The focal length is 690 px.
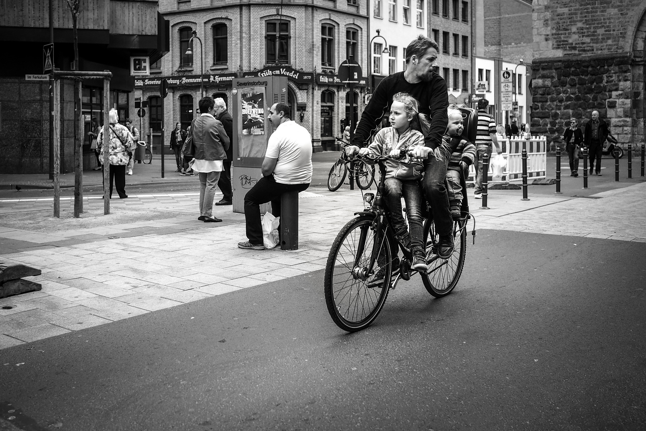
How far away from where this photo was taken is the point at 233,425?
324 cm

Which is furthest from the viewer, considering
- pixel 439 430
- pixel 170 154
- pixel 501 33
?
pixel 501 33

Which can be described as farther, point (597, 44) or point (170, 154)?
point (170, 154)

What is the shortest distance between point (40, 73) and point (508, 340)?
21.3 metres

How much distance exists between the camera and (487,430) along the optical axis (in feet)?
10.5

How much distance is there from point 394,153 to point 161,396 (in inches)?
88.0

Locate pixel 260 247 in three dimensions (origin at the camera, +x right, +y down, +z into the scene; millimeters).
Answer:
(-737, 377, 8180)

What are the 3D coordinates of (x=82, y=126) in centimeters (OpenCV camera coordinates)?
(-720, -266, 2062)

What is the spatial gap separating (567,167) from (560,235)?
16165 mm

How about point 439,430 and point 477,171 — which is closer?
point 439,430

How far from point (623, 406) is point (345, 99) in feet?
145

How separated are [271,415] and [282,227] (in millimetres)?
4883

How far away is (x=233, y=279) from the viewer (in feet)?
21.5

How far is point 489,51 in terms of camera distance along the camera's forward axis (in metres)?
70.2

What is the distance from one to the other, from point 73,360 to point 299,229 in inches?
231

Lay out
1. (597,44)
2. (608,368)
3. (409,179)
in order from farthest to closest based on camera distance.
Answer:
(597,44) > (409,179) > (608,368)

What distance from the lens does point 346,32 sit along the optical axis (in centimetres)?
4691

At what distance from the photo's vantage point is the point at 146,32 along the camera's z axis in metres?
23.2

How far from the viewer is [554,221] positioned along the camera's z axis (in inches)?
415

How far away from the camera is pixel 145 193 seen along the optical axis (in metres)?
16.4

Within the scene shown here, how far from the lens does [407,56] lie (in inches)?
214

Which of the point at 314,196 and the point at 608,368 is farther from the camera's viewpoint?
the point at 314,196

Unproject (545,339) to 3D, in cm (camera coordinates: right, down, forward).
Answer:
(149, 83, 462)
